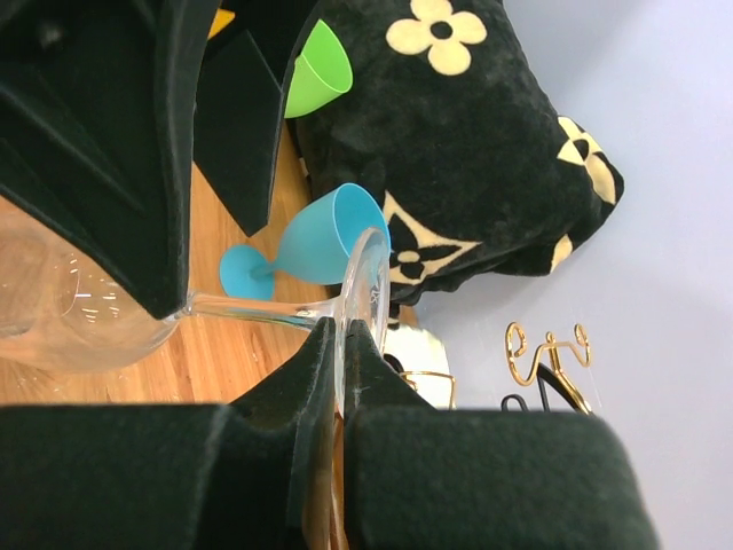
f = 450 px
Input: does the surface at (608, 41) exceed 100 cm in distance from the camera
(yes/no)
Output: no
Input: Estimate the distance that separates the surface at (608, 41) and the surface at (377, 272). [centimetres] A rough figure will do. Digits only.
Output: 64
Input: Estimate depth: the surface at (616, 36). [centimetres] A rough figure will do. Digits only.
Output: 61
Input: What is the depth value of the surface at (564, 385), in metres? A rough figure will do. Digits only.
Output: 0.40
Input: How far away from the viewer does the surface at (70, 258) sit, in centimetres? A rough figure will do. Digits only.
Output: 17
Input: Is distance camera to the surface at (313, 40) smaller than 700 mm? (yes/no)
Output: yes
